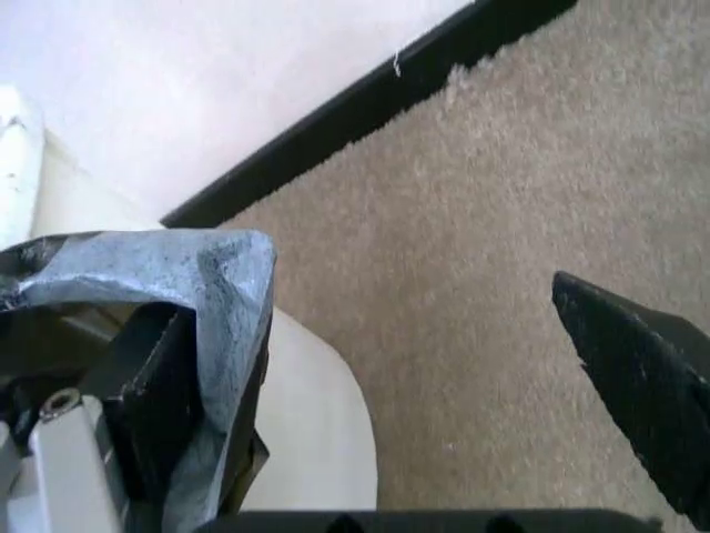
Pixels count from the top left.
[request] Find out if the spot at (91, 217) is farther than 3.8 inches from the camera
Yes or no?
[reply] yes
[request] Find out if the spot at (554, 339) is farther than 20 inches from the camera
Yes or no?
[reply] no
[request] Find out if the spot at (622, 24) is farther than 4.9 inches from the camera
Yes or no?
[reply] yes
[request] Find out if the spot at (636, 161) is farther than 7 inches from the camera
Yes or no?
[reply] yes
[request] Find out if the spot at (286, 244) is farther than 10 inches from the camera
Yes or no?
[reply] yes
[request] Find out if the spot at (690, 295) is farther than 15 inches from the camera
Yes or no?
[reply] no
